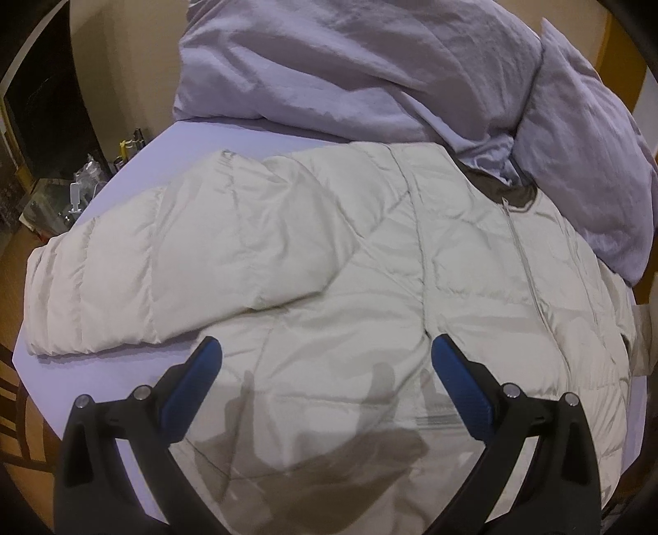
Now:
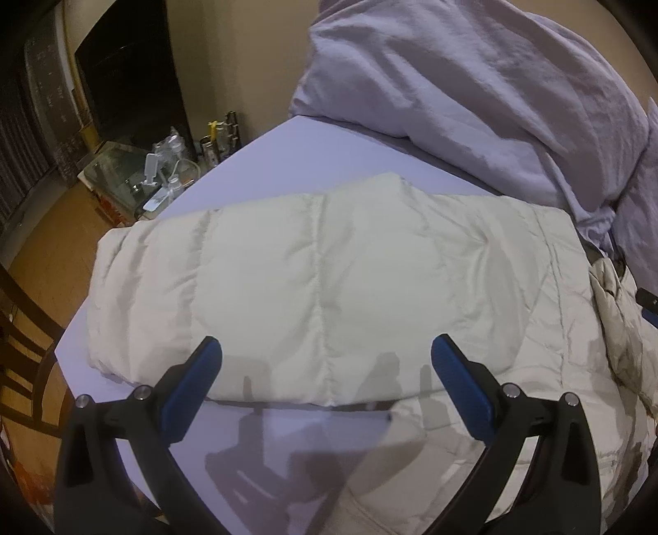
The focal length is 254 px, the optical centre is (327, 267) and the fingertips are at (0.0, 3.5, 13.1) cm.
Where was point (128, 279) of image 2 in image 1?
[44, 280]
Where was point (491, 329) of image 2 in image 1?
[279, 256]
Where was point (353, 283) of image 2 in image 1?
[169, 243]
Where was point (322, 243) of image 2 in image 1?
[159, 220]
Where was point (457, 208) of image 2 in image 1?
[283, 163]
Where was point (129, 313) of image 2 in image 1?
[47, 304]
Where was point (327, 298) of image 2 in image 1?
[154, 259]
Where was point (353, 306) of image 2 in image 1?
[168, 259]
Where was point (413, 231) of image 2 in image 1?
[217, 190]
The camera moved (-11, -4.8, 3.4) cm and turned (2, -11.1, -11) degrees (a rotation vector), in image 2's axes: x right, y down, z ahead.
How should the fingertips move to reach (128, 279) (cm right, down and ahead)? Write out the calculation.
In image 1: (44, 280)
Lens distortion: too large to triangulate
Depth ≈ 16.6 cm
Right of the camera ≈ -17.0 cm
Down from the camera ≈ 1.0 cm
Offset = (right, down, depth) − fingertips = (-17.0, 1.0, 16.6) − (0.0, 3.5, 13.1) = (-17.0, -2.5, 3.5) cm
If I closed now, would that point be between the fingertips? no
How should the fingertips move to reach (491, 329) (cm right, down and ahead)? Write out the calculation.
In image 1: (279, 256)
Lens distortion: too large to triangulate
Depth ≈ 14.4 cm
Right of the camera ≈ 11.3 cm
Down from the camera ≈ 4.2 cm
Offset = (right, down, depth) − fingertips = (11.3, 4.2, 14.4) − (0.0, 3.5, 13.1) = (11.3, 0.7, 1.3) cm
If I closed now, would that point be between the fingertips? no
